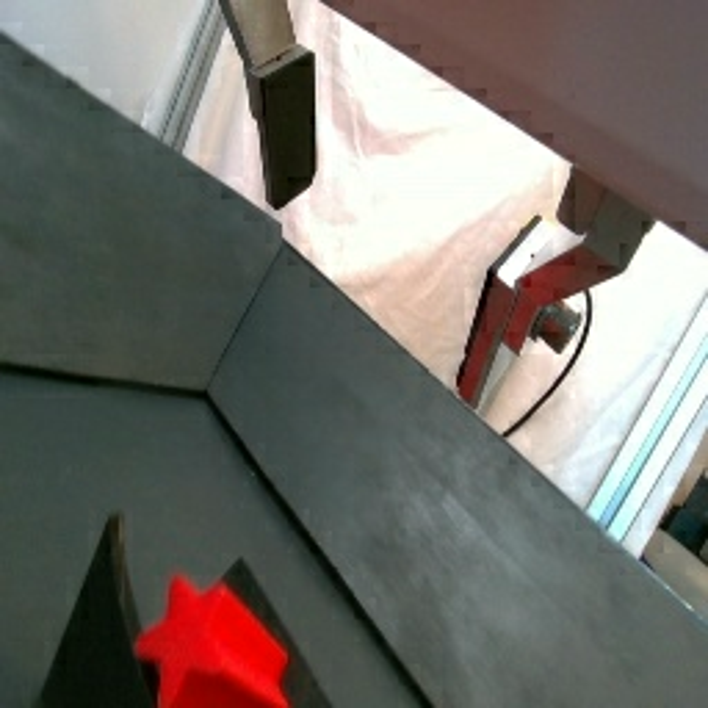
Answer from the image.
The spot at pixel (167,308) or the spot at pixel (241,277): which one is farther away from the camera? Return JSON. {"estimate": "spot at pixel (241,277)"}
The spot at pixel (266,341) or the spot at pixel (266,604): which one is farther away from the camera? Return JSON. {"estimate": "spot at pixel (266,341)"}
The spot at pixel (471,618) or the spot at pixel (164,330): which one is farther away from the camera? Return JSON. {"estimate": "spot at pixel (164,330)"}
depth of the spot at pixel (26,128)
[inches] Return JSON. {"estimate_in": 14.0}
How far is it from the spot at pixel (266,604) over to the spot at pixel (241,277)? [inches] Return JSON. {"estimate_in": 14.1}
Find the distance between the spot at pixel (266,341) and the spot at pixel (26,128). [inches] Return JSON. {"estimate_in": 10.6}
